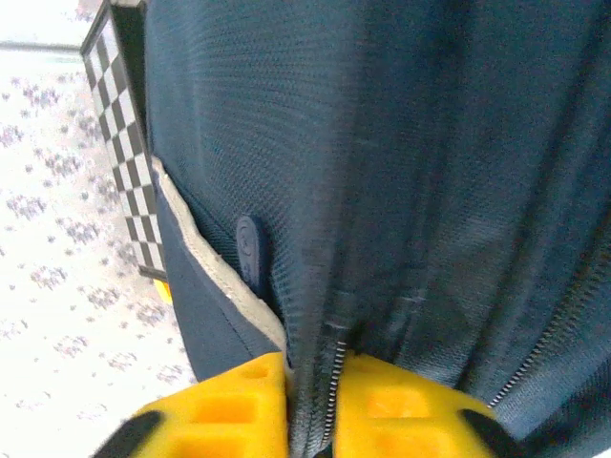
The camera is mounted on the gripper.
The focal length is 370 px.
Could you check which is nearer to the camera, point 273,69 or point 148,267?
point 273,69
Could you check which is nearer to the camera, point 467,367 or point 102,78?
point 467,367
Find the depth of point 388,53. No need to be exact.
approximately 64mm
